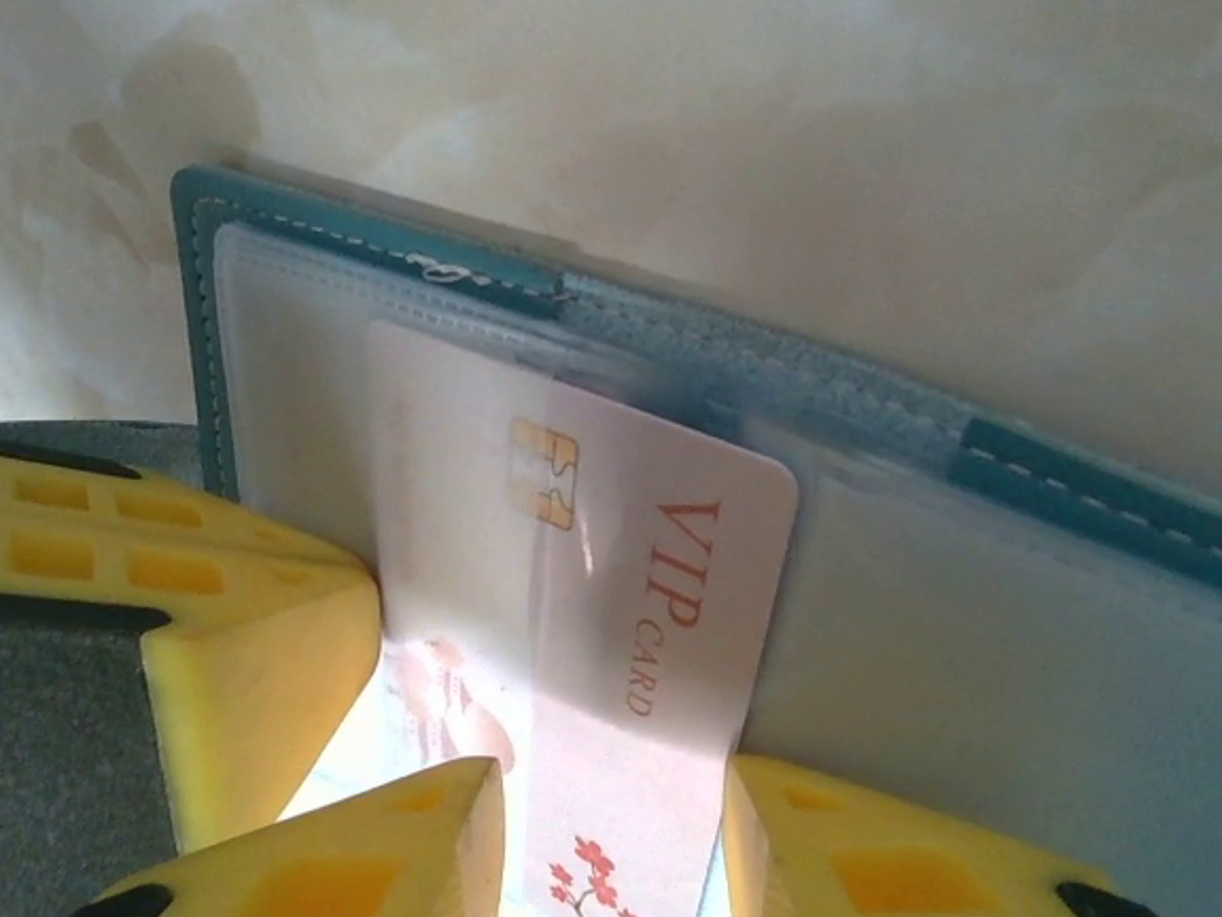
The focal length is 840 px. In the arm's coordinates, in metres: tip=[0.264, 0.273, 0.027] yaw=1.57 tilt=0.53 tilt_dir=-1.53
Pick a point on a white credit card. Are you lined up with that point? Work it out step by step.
White credit card: at (609, 578)
Going straight down, the gripper lands at: (658, 735)
Error right in the picture ≈ -0.008 m
Error up in the picture ≈ 0.020 m
Picture right, in the arm's axes = (cos(yaw), sin(yaw)) = (cos(1.57), sin(1.57)) = (0.001, 1.000)
Picture up, in the arm's axes = (-sin(yaw), cos(yaw)) = (-1.000, 0.001)
Move = error right × picture right + error up × picture up = -0.008 × (0.001, 1.000) + 0.020 × (-1.000, 0.001) = (-0.020, -0.008) m
New position = tip + move = (0.264, 0.273) + (-0.020, -0.008) = (0.244, 0.265) m
Length of the move = √((-0.020)² + (-0.008)²) = 0.022 m
Lined up (within 0.02 m)? 0.022 ≥ 0.02, so no
